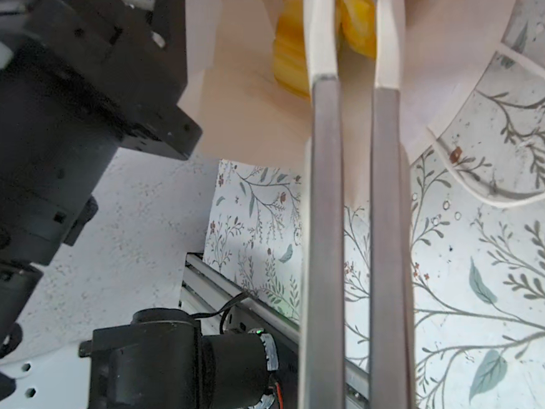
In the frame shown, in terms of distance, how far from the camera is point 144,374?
0.340 metres

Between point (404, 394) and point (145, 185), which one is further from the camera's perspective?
point (145, 185)

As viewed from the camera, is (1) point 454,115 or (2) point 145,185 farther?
(2) point 145,185

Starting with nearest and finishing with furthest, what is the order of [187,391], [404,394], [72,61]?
[404,394] → [72,61] → [187,391]

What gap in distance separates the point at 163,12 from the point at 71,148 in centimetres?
7.3

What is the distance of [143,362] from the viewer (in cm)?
34.2

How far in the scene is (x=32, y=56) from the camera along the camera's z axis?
0.492 feet

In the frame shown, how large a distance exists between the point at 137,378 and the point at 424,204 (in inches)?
9.57

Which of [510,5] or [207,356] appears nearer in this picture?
[510,5]

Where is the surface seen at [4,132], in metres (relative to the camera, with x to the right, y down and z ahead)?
(-0.083, -0.022, 0.156)

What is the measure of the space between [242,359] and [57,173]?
26.5 cm

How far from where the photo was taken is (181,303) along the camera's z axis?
0.701m

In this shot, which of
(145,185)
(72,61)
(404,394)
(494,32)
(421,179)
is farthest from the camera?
(145,185)

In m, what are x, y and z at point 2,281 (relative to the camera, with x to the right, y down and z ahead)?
(-0.083, 0.023, 0.156)

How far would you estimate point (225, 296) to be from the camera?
548 millimetres

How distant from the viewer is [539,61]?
0.206 meters

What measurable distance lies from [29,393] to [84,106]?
0.826 ft

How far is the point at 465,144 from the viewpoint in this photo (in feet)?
0.805

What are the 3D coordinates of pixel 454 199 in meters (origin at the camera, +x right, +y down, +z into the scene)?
(0.116, -0.003, 0.247)

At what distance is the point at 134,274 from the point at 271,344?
34.1 centimetres

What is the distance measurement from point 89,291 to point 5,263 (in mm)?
532

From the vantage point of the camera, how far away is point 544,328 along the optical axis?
0.186m

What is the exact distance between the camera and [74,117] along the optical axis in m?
0.165
